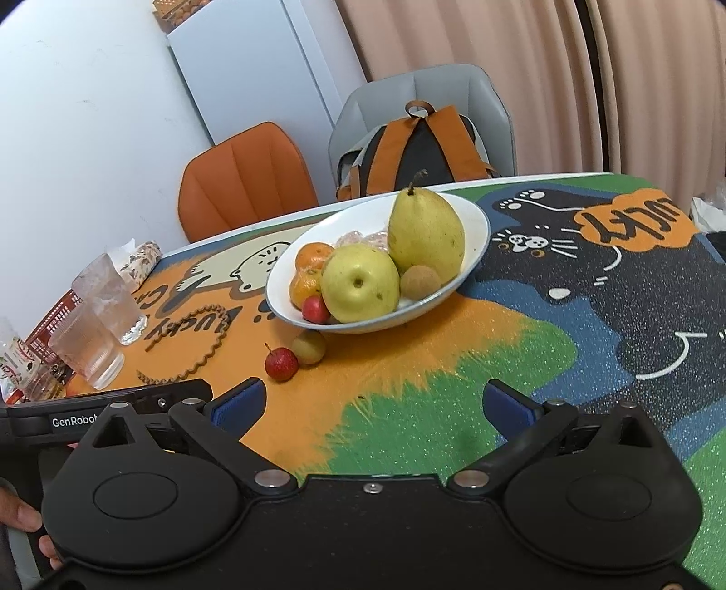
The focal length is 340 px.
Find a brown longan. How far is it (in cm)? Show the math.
Position in the image: (421, 282)
Edge pixels: (400, 291), (436, 273)
Size in the image = sqrt((436 - 400)^2 + (291 - 273)^2) = 40 px
True size ≈ 2.8 cm
Depth = focal length * true size / size in the image = 340 * 2.8 / 40 = 23.8 cm
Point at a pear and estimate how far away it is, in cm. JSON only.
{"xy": [424, 232], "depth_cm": 23.1}
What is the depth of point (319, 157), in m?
1.080
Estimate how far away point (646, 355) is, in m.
0.165
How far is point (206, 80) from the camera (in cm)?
93.5
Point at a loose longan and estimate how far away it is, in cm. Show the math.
Position in the image: (310, 347)
Edge pixels: (296, 357), (324, 339)
Size in the image = sqrt((324 - 296)^2 + (357 - 339)^2) = 33 px
True size ≈ 2.6 cm
Depth = focal length * true size / size in the image = 340 * 2.6 / 33 = 26.8 cm
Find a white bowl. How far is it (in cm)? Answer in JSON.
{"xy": [477, 236], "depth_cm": 26.8}
